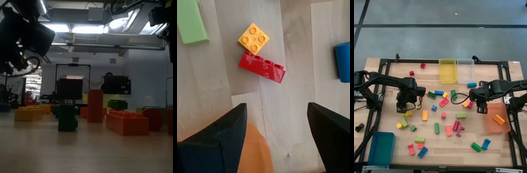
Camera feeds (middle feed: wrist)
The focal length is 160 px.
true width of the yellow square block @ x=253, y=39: 0.031 m
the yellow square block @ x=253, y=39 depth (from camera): 0.215 m
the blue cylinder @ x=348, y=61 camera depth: 0.241 m
